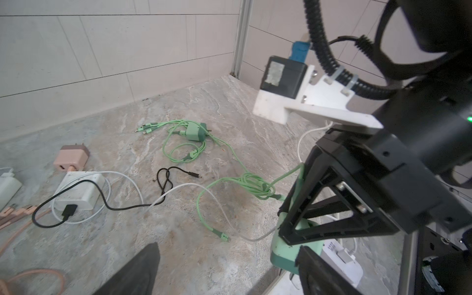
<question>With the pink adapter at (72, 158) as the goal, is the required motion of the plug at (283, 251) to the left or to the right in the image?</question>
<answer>left</answer>
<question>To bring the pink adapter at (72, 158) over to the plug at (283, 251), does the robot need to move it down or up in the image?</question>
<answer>down</answer>
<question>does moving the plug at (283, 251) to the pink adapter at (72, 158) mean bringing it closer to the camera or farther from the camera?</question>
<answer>farther</answer>
